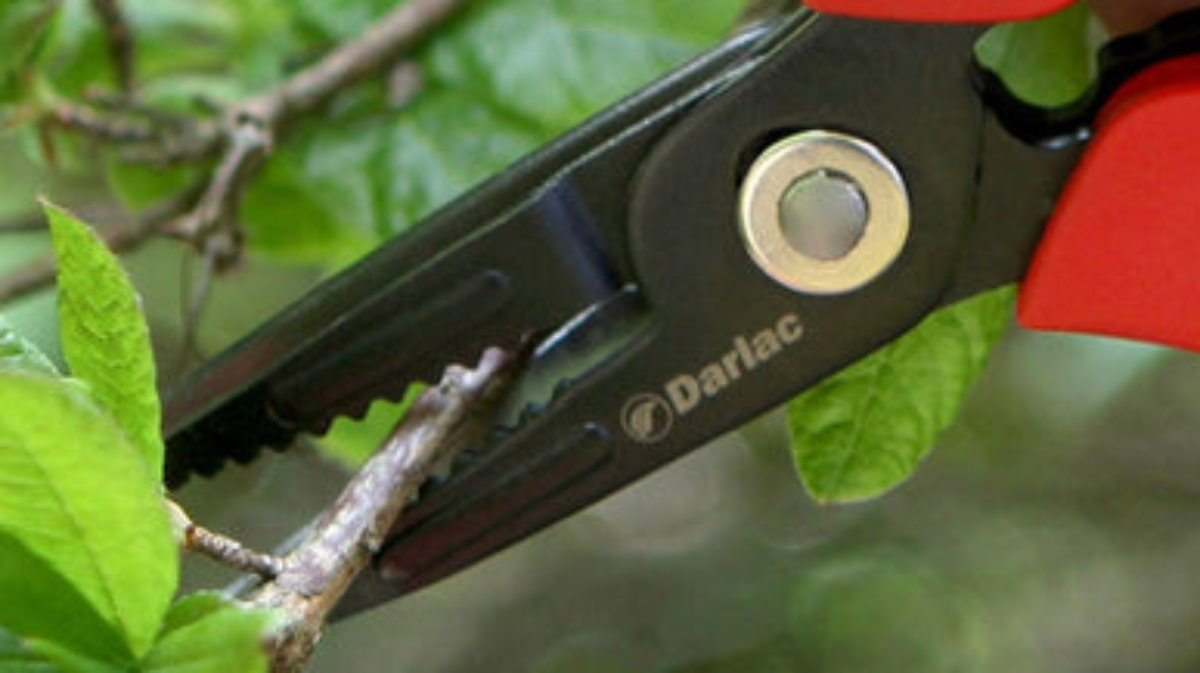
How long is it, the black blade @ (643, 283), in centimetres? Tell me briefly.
Roughly 7.0cm at its longest.

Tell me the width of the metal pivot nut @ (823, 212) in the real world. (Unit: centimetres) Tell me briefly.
Something like 1.2cm.

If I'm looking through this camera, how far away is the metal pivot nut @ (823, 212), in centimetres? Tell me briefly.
It's 28.9cm away.

